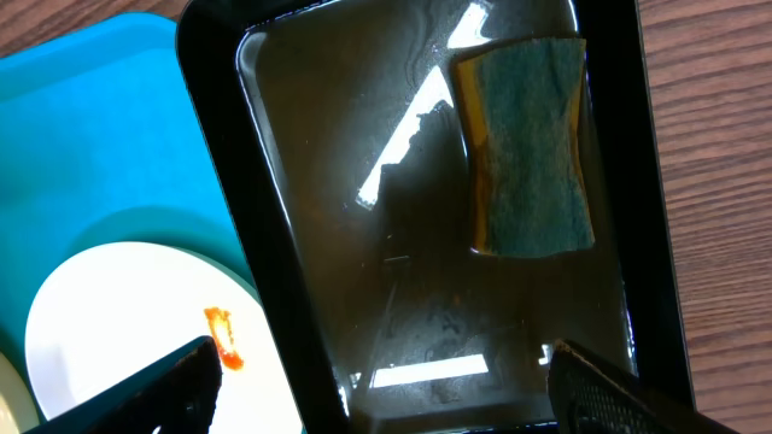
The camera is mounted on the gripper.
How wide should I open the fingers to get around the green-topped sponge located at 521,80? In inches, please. Probably around 1.8 inches.
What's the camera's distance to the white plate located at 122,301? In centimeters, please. Its depth is about 25.3 centimeters.
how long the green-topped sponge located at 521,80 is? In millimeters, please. 93 millimeters.
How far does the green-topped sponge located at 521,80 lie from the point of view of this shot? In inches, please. The depth is 6.5 inches.
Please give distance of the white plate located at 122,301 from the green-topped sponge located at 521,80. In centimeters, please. The distance is about 27.0 centimeters.
